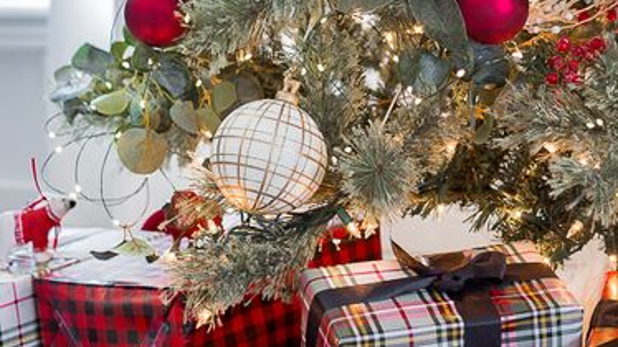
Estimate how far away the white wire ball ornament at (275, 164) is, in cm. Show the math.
Edges: (268, 98), (268, 217)
Real span ≈ 10.8 cm
Apparent span = 217 - 98 = 119 px
Focal length ≈ 1380 px
Depth = focal length × real span / apparent span = 1380 × 10.8 / 119 = 125.2 cm
